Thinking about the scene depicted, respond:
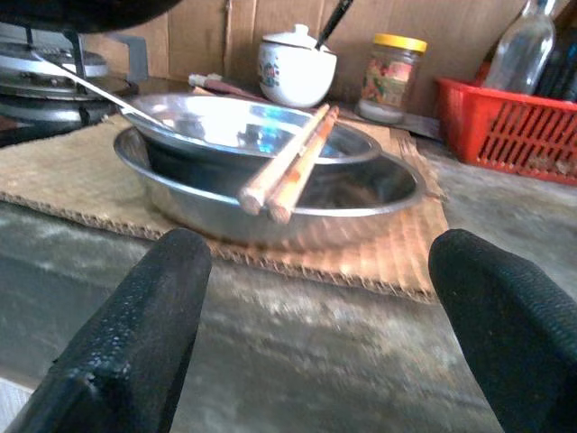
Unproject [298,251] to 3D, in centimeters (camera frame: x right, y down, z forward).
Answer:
(0.5, 1.6, 15.5)

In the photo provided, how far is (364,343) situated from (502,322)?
0.07 m

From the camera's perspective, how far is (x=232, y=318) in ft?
0.44

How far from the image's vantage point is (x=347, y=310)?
0.460ft

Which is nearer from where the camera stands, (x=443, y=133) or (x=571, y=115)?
(x=571, y=115)

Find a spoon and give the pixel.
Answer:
(86, 86)

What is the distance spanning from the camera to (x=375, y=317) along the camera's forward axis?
0.458ft

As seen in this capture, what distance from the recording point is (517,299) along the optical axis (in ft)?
0.22

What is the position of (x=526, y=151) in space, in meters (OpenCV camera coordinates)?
(0.254, -0.066, 0.387)

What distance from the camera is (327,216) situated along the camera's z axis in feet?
0.46

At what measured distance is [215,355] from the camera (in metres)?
0.14

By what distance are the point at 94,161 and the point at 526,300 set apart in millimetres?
229

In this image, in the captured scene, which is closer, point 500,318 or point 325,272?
point 500,318

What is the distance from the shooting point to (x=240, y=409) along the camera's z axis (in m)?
0.15

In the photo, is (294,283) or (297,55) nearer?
(294,283)

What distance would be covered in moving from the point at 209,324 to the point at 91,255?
2.34 inches

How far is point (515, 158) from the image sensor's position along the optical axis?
1.303 feet

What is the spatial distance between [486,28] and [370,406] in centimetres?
59.3
